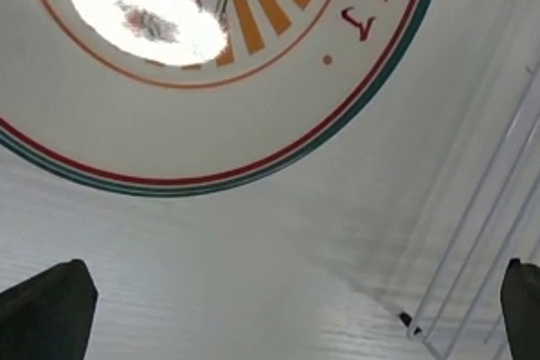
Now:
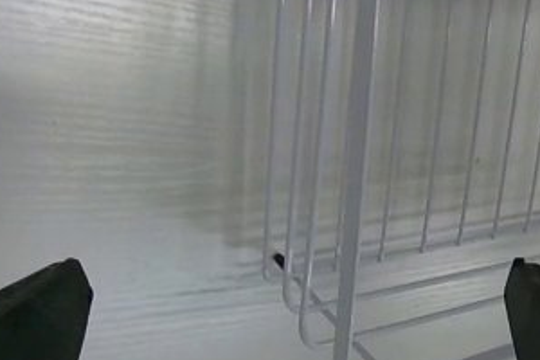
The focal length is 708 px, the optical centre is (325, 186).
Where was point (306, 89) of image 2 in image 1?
[484, 171]
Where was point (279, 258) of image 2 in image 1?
[406, 317]
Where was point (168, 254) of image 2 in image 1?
[330, 291]
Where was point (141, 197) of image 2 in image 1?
[335, 231]
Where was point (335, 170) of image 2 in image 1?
[472, 249]
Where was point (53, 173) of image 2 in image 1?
[284, 189]
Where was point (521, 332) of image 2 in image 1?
on the gripper
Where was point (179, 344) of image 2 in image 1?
out of view
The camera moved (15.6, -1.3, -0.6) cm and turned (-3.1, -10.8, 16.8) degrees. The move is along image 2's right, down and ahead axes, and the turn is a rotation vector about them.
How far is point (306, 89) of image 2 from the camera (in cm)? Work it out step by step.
Match in image 1: (484, 171)
Lens distortion: small
Without the rotation = (484, 171) rotated by (3.1, 10.8, -16.8) degrees = (613, 62)
Shift in x = 613 - 306 = 307 px
Pixels from centre = 613 - 325 = 288 px
Depth = (focal length * move right - pixels from centre * move ahead) / shift = (708 * 15.6 - 288 * (-0.6)) / 307 = (11044.8 - (-172.8)) / 307 = 11217.6 / 307 = 36.5 cm
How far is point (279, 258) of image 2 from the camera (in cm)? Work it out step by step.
Match in image 1: (406, 317)
Lens distortion: small
Without the rotation = (406, 317) rotated by (3.1, 10.8, -16.8) degrees = (574, 233)
Shift in x = 574 - 279 = 295 px
Pixels from centre = 574 - 325 = 249 px
Depth = (focal length * move right - pixels from centre * move ahead) / shift = (708 * 15.6 - 249 * (-0.6)) / 295 = (11044.8 - (-149.4)) / 295 = 11194.2 / 295 = 37.9 cm
